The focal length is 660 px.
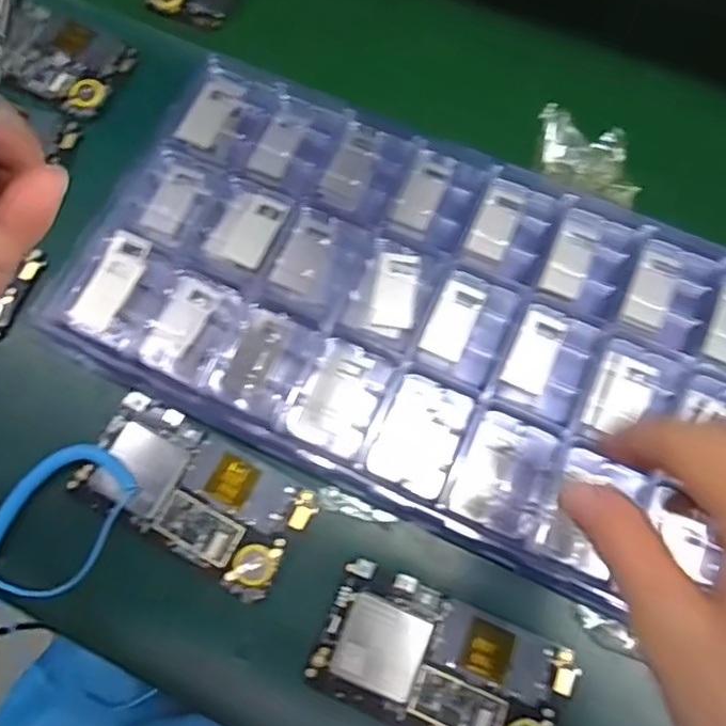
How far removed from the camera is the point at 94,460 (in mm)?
371

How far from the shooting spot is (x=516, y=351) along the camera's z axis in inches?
14.17

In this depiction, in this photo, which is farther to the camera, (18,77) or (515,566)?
(18,77)

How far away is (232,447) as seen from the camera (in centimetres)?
37.3

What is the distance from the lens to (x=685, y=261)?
0.370m

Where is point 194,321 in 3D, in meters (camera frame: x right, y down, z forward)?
(-0.094, -0.023, 0.365)

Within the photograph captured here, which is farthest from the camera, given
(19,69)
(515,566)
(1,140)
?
(19,69)

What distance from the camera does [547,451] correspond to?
0.349 metres

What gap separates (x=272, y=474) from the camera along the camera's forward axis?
0.372 meters

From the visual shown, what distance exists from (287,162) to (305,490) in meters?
0.193

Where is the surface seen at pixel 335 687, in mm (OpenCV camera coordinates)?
(-14, 165, 348)

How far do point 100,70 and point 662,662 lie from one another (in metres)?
0.467

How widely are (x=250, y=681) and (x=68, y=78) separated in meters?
0.400

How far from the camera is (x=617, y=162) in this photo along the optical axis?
392 millimetres

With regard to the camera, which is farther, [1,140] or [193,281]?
[193,281]

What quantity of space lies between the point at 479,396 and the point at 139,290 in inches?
7.76

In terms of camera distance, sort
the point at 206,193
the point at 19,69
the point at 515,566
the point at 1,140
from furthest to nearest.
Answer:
1. the point at 19,69
2. the point at 206,193
3. the point at 515,566
4. the point at 1,140

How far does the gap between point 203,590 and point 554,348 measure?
23.2 centimetres

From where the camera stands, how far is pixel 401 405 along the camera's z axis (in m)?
0.357

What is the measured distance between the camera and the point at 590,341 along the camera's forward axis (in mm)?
362

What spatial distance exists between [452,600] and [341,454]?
9.7cm

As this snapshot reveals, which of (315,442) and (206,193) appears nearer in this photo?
(315,442)

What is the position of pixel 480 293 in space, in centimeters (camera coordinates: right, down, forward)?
(6.6, -4.0, 36.7)
